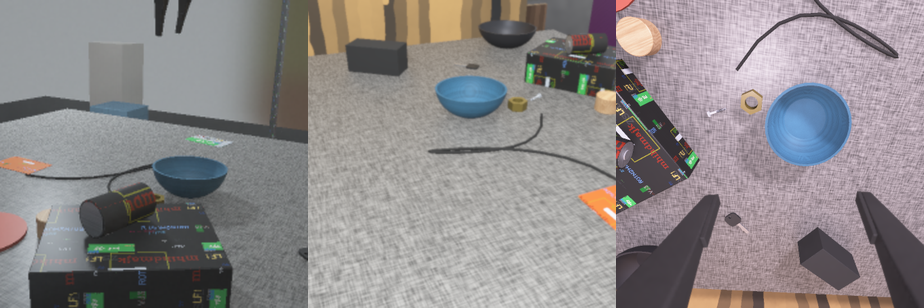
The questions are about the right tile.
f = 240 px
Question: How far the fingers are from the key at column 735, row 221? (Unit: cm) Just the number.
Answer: 29.6

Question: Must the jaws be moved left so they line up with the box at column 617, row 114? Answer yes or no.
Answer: Yes

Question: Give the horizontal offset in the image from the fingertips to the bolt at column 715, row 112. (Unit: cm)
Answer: 8.9 left

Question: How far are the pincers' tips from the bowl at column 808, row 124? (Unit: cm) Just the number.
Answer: 21.5

